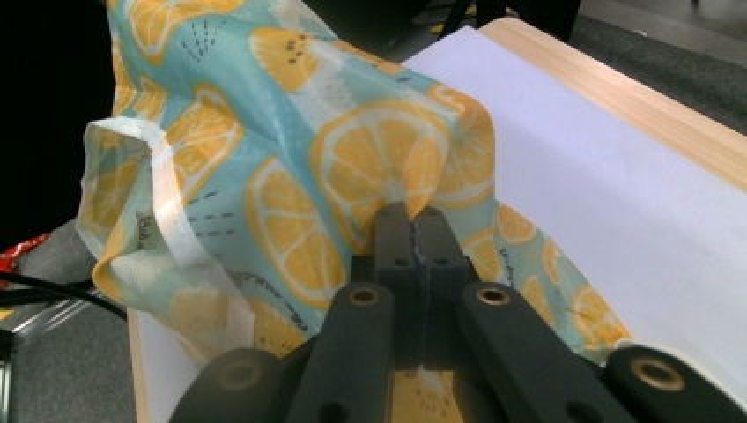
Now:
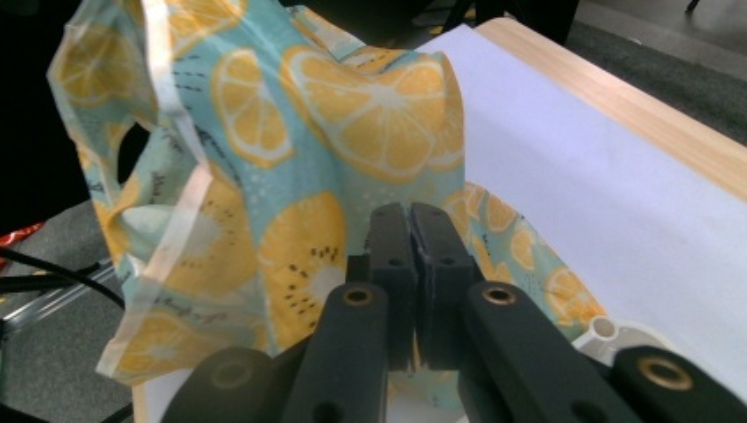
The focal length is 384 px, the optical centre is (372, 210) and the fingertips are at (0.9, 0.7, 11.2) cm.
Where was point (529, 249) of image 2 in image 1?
[554, 262]
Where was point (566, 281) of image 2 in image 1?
[592, 300]
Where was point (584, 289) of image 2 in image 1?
[609, 310]
